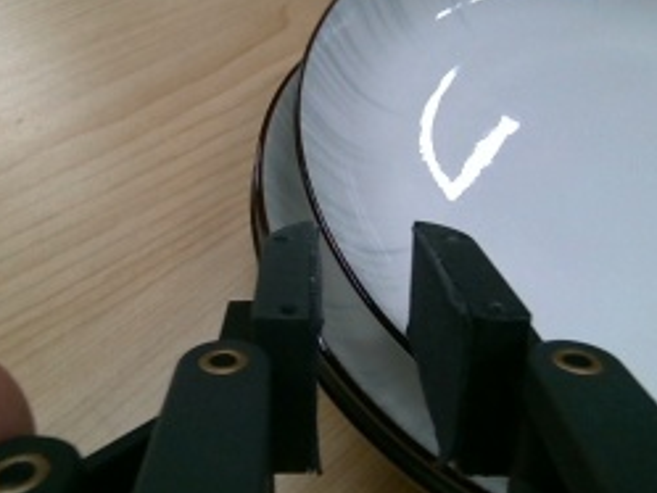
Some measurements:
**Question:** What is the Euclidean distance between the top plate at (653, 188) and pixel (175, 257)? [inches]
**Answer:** Roughly 5.8 inches in a straight line.

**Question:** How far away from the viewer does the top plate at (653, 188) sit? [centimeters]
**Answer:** Looks like 17.6 centimeters.

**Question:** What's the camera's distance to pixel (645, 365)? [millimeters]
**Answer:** I'd estimate 146 millimeters.

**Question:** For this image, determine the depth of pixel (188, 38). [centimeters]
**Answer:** Estimated at 23.0 centimeters.

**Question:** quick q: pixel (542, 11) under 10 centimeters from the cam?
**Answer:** No

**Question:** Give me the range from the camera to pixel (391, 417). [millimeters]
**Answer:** Close to 94 millimeters.

